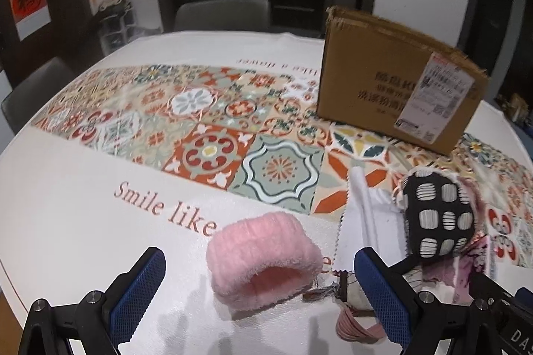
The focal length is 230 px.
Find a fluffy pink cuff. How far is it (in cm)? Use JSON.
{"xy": [262, 260], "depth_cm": 13.8}
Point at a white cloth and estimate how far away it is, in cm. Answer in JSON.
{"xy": [365, 221], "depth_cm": 20.3}
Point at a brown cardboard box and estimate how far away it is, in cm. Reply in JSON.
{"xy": [393, 87], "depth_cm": 23.7}
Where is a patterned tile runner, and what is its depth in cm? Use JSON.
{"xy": [207, 124], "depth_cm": 31.7}
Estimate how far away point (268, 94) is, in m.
0.365
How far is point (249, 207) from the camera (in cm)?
23.4
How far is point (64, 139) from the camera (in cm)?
32.6
